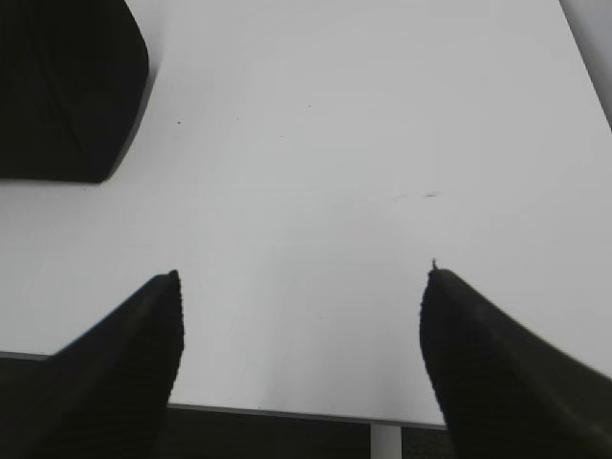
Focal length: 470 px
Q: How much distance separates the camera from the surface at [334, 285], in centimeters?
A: That's 35.2 cm.
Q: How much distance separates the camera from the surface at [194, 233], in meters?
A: It's 0.378 m away.
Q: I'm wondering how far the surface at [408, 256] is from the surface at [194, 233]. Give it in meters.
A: Looks like 0.171 m.
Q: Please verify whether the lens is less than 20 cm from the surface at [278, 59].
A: no
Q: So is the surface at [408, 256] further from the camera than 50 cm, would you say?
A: no
